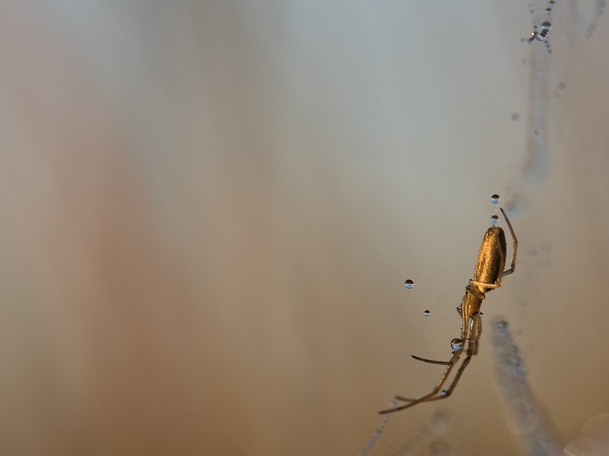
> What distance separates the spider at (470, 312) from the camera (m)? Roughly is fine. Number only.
0.06
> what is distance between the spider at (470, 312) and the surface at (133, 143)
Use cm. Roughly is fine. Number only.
4
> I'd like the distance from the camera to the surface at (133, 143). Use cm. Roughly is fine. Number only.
8
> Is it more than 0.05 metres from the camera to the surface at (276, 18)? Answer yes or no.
Yes
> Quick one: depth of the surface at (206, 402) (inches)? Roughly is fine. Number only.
3
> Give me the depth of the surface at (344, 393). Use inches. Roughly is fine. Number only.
3
